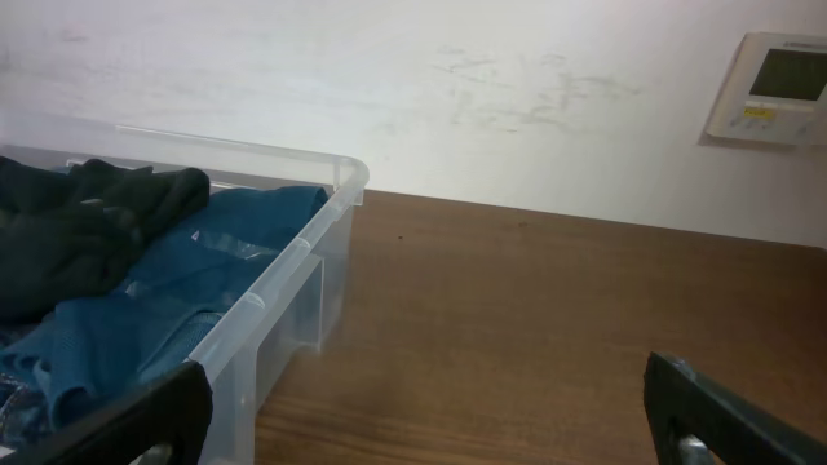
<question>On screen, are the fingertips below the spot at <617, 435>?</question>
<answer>no</answer>
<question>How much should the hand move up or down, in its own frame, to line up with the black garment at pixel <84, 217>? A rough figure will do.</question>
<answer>down by 1 inch</answer>
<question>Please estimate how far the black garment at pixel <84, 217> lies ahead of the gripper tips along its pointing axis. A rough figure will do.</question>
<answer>~6 inches</answer>
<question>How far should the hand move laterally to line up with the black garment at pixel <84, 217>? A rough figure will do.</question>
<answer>left by 8 inches</answer>
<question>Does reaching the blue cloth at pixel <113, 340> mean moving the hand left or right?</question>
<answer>left</answer>
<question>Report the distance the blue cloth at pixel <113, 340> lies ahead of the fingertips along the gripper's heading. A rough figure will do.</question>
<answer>~4 inches</answer>
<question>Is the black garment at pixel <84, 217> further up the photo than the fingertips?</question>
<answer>yes</answer>
